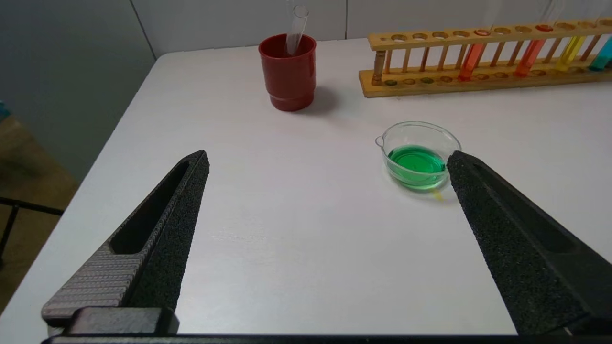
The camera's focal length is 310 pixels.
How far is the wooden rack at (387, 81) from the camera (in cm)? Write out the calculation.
Real size ≈ 34.9 cm
Edges: (374, 65), (591, 51)
Size in pixels = √((591 − 374)² + (65 − 51)²) = 217 px
Depth = focal length × real size ÷ size in pixels = 310 × 34.9 ÷ 217 = 49.9 cm
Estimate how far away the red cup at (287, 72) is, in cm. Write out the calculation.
Real size ≈ 7.4 cm
Edges: (263, 72), (315, 72)
Size in pixels = 315 − 263 = 52 px
Depth = focal length × real size ÷ size in pixels = 310 × 7.4 ÷ 52 = 44.1 cm
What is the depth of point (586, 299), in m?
0.063
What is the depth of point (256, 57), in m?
0.599
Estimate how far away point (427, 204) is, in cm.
34.2
